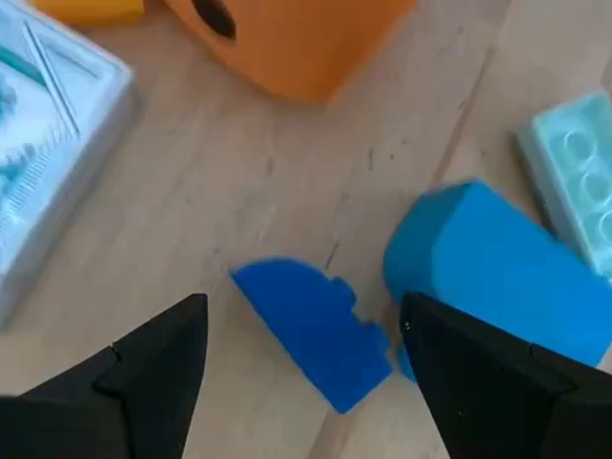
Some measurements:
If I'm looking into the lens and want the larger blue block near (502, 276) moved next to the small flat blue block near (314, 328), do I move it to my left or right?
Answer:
right
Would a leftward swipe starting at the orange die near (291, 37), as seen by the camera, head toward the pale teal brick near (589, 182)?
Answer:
no
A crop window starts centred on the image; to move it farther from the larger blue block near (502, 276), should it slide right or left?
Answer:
left
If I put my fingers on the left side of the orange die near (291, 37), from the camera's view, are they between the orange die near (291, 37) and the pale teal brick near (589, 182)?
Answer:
no
